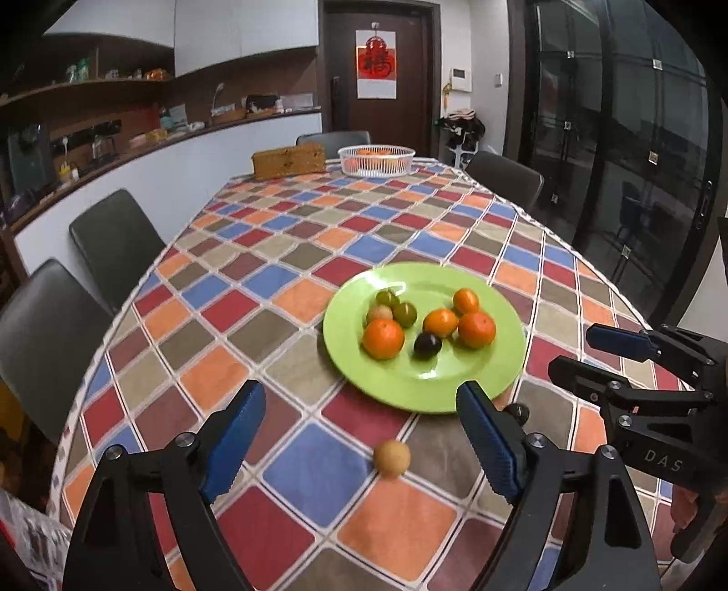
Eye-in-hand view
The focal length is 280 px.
- width of the small fruit at (382, 339)? I need it in millimetres.
= 39
- Between the wicker box at (304, 158) and the small fruit at (382, 339), which is at greater depth?
= wicker box
- Give me the depth of the green plate at (405, 382). I need it in millimetres.
= 241
